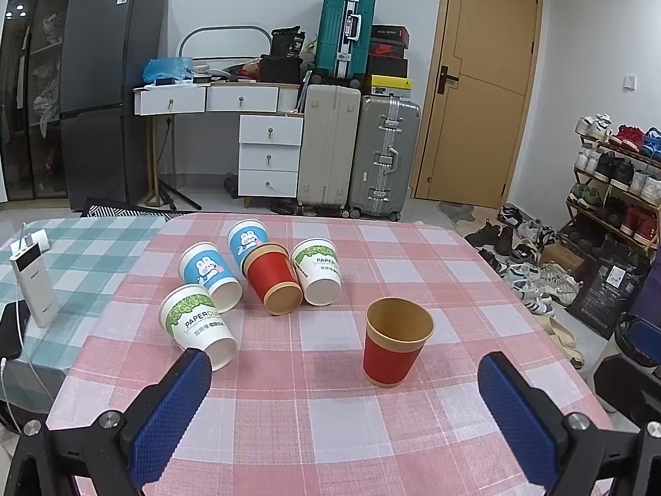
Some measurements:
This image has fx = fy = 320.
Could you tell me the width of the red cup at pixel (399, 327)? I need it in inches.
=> about 2.7 in
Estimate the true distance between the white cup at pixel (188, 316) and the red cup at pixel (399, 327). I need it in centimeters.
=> about 28.2 cm
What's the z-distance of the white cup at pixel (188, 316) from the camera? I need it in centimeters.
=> about 37.7 cm
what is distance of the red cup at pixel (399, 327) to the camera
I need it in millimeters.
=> about 427 mm
